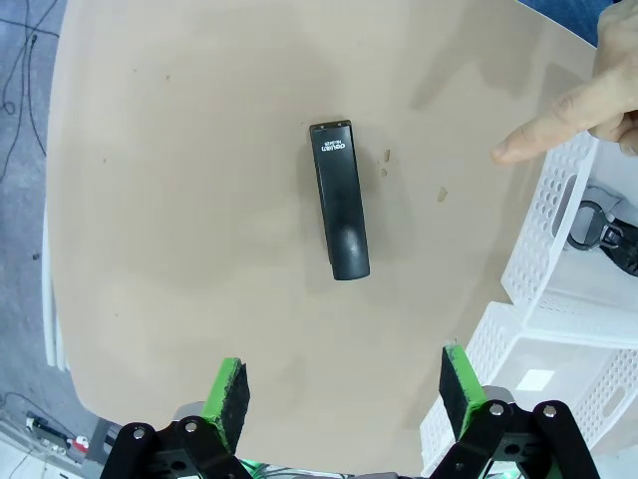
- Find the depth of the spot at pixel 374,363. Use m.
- The spot at pixel 374,363 sits about 0.371m away.
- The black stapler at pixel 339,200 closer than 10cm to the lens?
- No
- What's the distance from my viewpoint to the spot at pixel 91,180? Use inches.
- 11.1in, roughly.
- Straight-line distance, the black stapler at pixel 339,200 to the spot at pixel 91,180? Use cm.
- Estimated: 23.3cm.
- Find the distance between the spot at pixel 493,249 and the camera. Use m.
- The camera is 0.318m from the spot at pixel 493,249.
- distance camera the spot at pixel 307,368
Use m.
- Somewhere near 0.372m.
